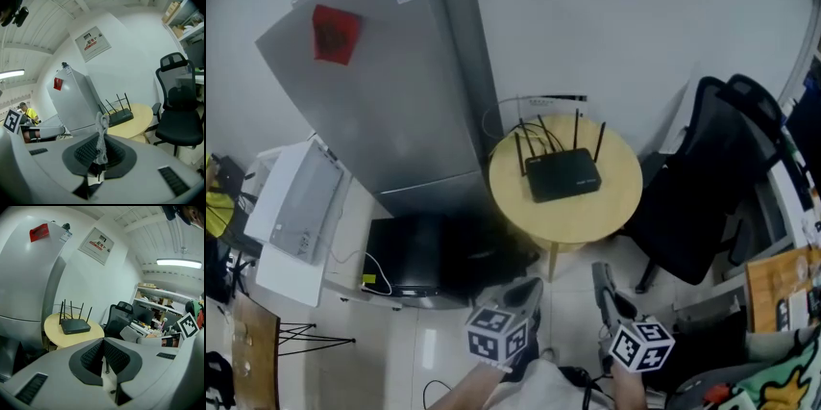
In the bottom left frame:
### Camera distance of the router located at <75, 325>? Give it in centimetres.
49.8

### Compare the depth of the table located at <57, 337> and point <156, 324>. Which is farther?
point <156, 324>

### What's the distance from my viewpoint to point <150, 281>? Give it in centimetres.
222.4

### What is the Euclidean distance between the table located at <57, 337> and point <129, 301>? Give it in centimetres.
224.1

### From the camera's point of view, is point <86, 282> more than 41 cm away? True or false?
True.

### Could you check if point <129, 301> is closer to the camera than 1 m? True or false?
False.

